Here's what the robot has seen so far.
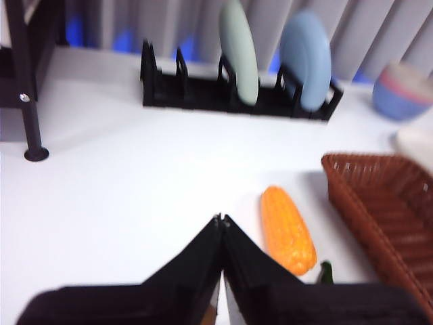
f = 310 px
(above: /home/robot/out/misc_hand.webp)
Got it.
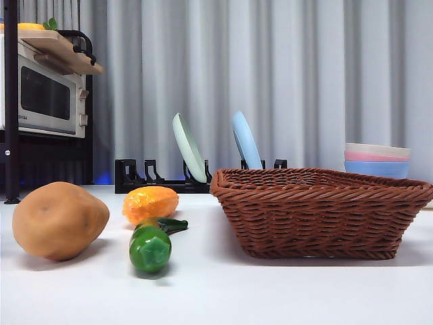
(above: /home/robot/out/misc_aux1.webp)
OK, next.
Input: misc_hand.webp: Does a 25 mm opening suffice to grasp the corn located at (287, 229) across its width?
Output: No
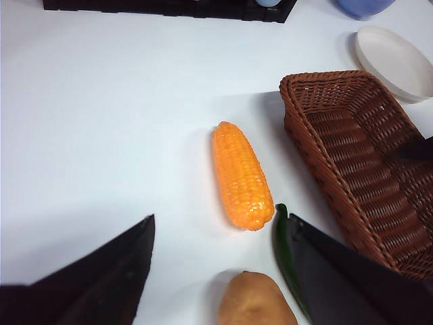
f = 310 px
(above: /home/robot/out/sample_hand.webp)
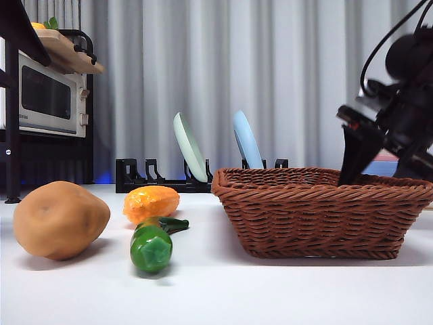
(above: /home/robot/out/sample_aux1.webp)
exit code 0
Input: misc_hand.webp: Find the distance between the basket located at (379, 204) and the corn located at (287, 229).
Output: About 213 mm
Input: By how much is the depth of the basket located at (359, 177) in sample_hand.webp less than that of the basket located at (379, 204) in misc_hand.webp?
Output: 66 mm
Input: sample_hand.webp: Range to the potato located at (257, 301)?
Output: About 240 mm
